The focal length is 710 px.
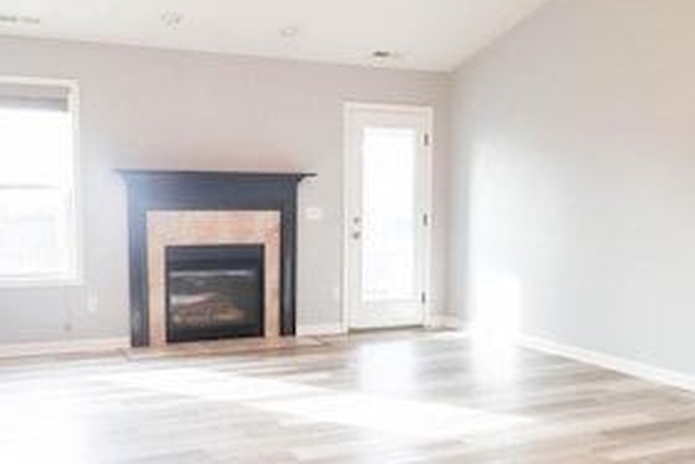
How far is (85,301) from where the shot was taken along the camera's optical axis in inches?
231

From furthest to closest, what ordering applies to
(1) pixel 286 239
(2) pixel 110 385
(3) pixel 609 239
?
(1) pixel 286 239 > (3) pixel 609 239 > (2) pixel 110 385

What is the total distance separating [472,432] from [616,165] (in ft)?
8.76

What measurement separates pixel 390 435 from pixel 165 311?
9.90 ft

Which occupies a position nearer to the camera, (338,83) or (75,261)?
(75,261)

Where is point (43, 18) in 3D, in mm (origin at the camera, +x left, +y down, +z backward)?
(2358, -1629, -5480)

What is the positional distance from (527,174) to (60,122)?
402 centimetres

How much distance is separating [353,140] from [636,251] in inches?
113

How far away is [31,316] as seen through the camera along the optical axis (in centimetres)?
568

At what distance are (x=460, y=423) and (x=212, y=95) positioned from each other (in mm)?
3817

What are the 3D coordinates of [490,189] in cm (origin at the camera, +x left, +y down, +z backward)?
(-133, -37, -687)

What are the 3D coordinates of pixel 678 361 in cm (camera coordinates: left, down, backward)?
(-227, 91, -499)

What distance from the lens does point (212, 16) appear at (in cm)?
577

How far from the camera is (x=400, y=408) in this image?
4256mm

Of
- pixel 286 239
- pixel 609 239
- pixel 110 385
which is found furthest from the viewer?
pixel 286 239

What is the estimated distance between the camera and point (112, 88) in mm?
6014

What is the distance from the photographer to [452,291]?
24.3 ft

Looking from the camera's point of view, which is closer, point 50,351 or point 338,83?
point 50,351

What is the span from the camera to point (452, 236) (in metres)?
7.44

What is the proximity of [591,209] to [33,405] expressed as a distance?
4318mm

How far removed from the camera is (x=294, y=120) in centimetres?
675

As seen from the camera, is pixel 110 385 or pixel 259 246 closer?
pixel 110 385

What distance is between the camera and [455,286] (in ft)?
24.1
